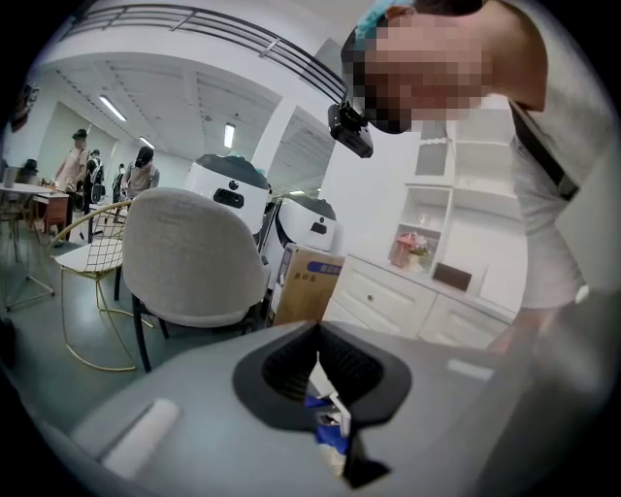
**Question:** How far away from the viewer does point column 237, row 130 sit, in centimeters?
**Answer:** 247.7

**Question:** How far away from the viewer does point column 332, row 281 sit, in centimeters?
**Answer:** 99.1

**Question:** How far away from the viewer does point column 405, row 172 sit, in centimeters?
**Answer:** 103.9

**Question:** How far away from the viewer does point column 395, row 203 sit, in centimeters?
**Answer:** 108.5

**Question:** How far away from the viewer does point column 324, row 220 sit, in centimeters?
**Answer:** 122.8

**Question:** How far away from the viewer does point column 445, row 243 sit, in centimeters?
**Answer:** 70.5

